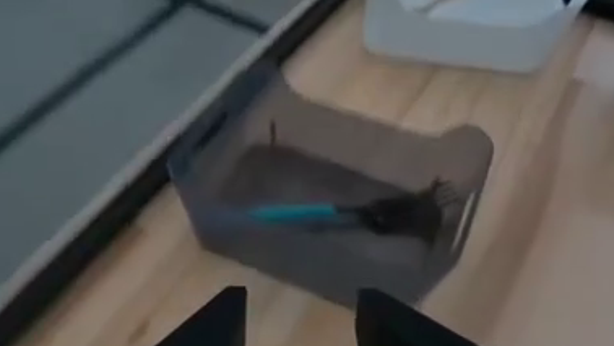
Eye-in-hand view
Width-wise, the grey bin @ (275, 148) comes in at 6 in.
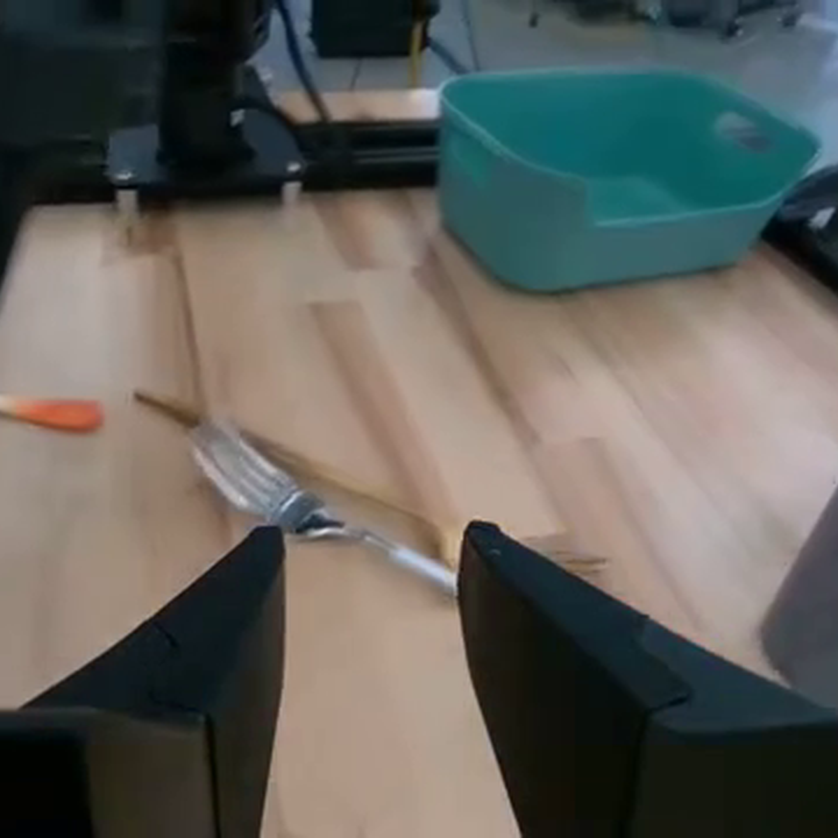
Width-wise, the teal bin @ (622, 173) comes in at 8 in.
